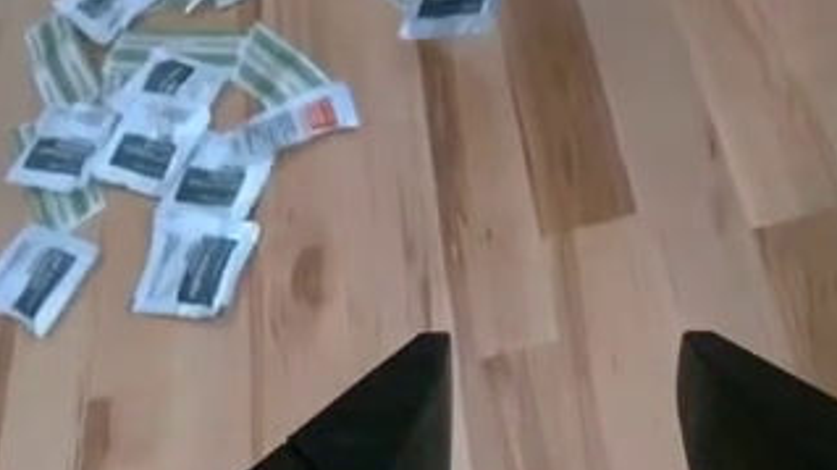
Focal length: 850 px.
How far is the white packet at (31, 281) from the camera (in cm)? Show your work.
True size ≈ 4.7 cm
Edge pixels: (10, 317), (61, 234)
Size in pixels = √((61 − 10)² + (317 − 234)²) = 97 px
Distance from the camera = focal length × true size / size in pixels = 850 × 4.7 / 97 = 41.2 cm
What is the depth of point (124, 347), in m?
0.399
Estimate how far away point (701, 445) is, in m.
0.095
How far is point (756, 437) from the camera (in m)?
0.081
